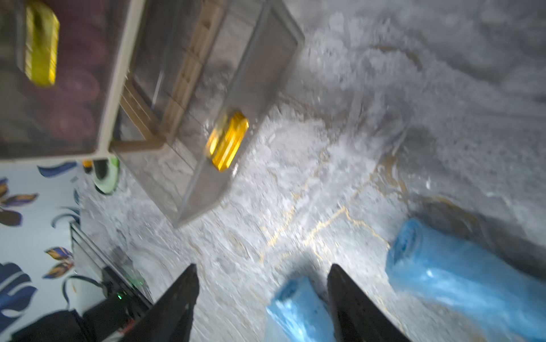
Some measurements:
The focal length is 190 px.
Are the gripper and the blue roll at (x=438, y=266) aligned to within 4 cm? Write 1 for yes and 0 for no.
0
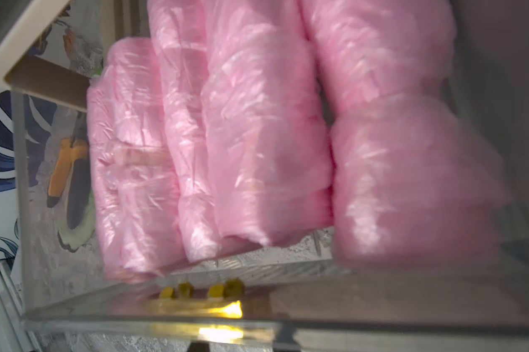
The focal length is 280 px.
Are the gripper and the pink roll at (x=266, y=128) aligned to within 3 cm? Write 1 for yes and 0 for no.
0
